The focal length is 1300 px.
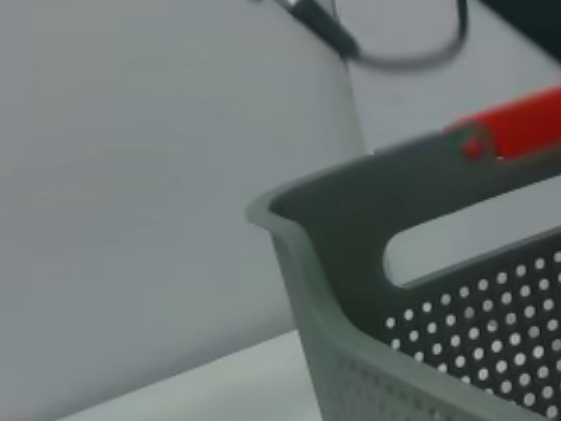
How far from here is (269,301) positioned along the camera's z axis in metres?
0.984

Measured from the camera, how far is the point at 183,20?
0.923 metres

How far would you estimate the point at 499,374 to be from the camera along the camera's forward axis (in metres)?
0.619

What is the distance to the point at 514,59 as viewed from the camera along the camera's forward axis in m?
0.789

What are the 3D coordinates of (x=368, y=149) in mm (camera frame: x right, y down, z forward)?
(65, -45, 975)

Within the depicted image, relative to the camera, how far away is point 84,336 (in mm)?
937

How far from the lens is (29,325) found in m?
0.920

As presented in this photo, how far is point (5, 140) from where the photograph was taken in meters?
0.890

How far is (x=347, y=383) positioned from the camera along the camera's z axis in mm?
493

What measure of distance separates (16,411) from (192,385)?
5.23 inches

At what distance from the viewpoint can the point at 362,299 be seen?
0.583 meters

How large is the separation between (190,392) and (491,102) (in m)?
0.283

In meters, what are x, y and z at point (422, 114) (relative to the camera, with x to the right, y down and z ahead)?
(0.096, -0.065, 0.899)

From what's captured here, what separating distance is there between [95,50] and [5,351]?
22.3cm

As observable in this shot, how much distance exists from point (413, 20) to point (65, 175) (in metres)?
0.261

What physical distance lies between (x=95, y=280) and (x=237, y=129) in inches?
5.95

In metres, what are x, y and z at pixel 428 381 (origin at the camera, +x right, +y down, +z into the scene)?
(0.047, 0.054, 0.414)

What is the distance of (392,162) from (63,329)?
1.378 ft
